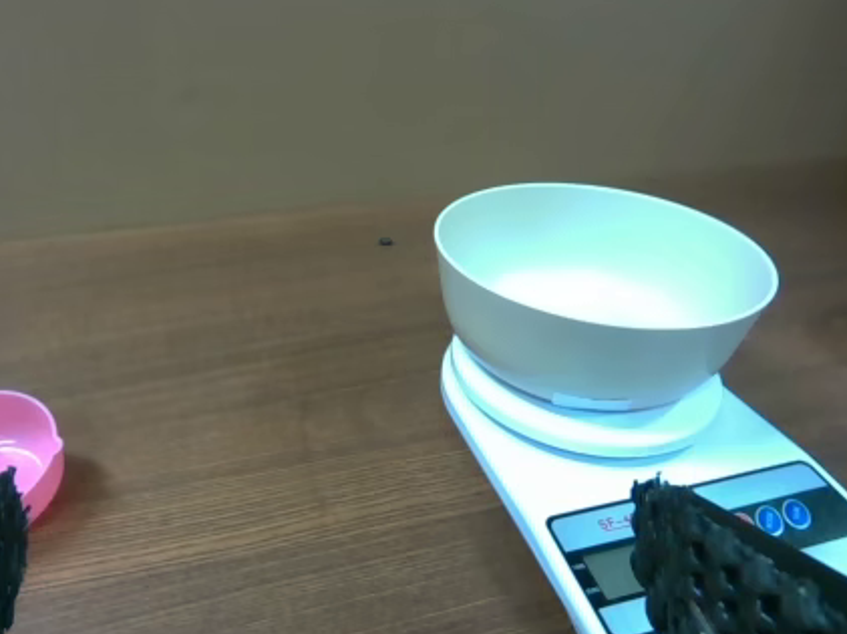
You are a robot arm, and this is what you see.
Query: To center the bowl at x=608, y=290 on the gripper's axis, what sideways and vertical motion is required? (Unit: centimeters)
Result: 17 right and 11 down
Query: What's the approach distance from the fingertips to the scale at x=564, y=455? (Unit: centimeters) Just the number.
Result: 17
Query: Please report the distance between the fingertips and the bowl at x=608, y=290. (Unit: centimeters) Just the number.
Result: 35
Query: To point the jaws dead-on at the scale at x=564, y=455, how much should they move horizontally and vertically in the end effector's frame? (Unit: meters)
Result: 0.11 right and 0.14 down
